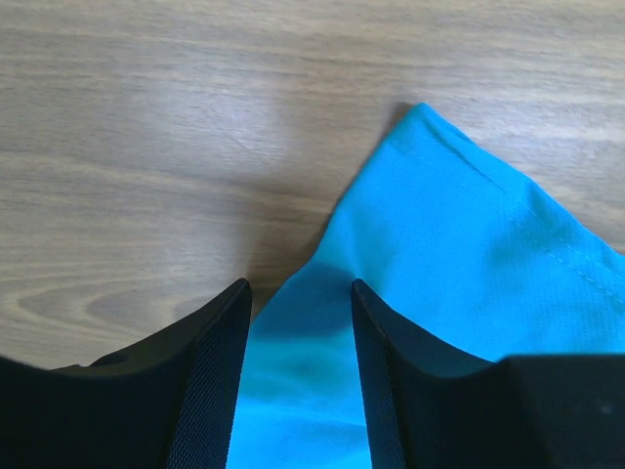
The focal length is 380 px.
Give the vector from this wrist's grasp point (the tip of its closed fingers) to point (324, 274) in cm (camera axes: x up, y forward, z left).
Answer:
(0.5, 0.1, -1.0)

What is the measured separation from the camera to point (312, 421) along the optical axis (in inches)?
6.76

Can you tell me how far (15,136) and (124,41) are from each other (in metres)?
0.053

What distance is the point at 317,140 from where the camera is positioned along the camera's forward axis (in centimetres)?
13.6

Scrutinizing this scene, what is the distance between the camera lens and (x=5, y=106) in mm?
131

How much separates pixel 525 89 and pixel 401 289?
0.084 meters

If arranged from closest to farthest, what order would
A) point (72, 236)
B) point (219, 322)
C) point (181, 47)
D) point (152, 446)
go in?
1. point (152, 446)
2. point (219, 322)
3. point (181, 47)
4. point (72, 236)

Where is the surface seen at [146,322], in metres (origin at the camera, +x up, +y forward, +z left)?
(-0.035, 0.158, 0.070)

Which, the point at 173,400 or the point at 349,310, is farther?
the point at 349,310

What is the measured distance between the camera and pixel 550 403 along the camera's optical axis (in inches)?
1.24

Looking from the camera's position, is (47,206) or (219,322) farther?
(47,206)

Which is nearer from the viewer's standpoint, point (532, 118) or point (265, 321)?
point (532, 118)

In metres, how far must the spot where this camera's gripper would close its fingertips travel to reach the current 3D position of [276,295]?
0.010

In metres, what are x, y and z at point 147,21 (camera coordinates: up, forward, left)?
(0.071, 0.123, 0.054)

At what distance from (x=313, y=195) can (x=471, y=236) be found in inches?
2.44

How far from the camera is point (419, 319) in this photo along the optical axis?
15.6cm

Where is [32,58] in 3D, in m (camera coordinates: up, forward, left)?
(0.060, 0.126, 0.094)

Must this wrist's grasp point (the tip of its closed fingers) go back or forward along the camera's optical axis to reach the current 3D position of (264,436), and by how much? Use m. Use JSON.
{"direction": "forward", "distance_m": 0.026}

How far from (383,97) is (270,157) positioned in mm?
45

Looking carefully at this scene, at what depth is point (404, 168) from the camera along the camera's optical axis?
0.450 ft

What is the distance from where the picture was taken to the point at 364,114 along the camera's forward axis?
0.133 metres

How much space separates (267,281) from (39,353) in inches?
4.12

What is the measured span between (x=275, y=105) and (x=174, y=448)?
0.347ft

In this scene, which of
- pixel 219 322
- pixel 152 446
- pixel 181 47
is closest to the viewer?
pixel 152 446

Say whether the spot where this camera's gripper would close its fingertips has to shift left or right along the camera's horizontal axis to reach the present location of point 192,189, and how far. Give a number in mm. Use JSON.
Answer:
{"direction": "left", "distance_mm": 39}

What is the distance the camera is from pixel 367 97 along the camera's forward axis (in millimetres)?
131

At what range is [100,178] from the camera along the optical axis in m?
0.139
